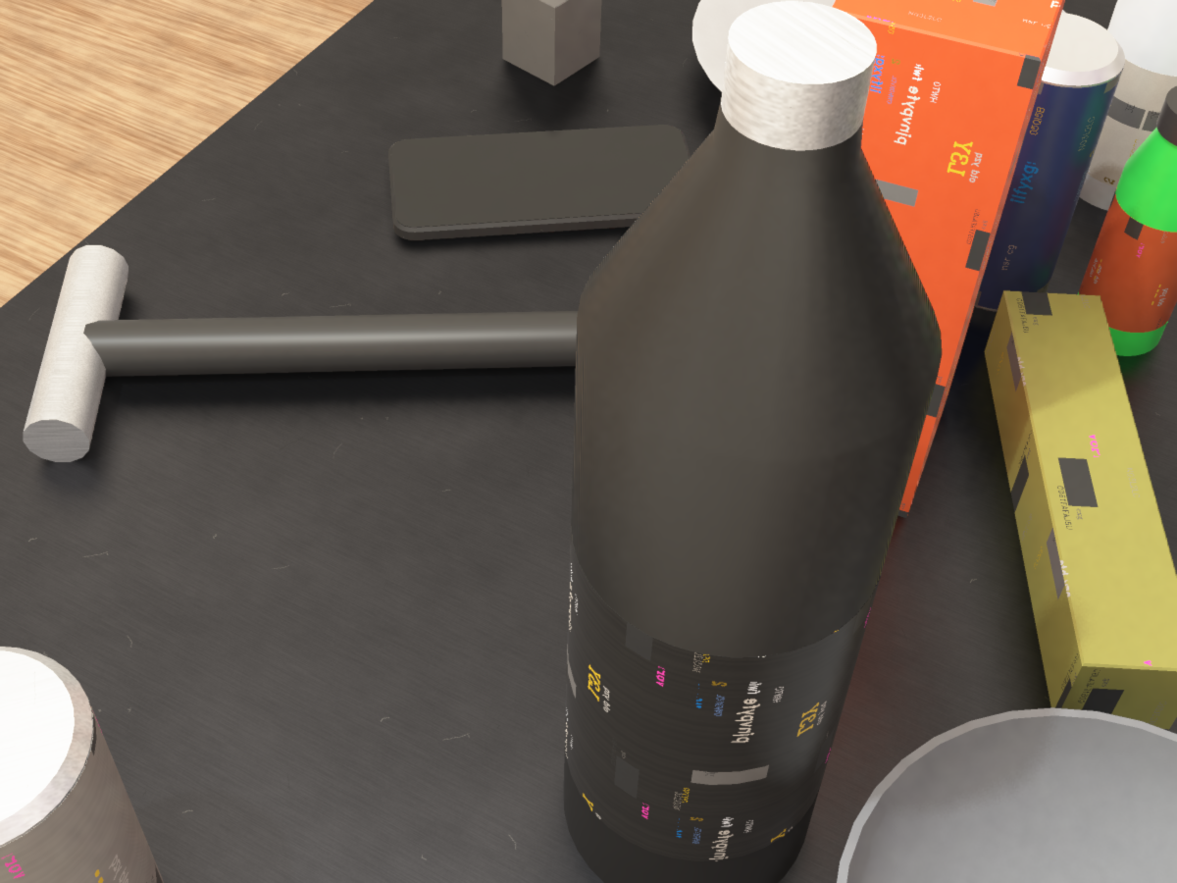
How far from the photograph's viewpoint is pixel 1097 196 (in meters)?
0.76

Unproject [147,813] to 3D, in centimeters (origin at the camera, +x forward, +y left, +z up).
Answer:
(52.0, 15.5, -13.1)

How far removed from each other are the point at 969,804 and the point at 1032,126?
11.41 inches

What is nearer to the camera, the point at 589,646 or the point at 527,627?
the point at 589,646

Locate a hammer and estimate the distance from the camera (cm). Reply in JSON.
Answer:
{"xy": [251, 347], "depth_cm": 64.8}

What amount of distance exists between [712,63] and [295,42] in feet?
5.90

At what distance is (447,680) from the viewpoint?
561 millimetres

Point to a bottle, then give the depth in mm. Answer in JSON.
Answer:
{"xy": [738, 468], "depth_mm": 331}

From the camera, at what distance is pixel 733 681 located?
0.39 metres

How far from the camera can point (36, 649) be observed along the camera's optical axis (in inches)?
22.25

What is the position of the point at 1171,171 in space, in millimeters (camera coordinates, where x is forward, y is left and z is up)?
(620, -244, 113)

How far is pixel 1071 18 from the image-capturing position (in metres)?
0.64

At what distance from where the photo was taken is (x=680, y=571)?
0.36 m

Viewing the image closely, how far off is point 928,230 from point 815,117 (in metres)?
0.23

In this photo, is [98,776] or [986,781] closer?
[98,776]

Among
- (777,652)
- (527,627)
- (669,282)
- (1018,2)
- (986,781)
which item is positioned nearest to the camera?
(669,282)

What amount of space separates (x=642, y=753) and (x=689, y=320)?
16.1 centimetres

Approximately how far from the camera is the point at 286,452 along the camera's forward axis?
63.5cm

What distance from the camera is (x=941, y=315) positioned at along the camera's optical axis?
0.54 metres
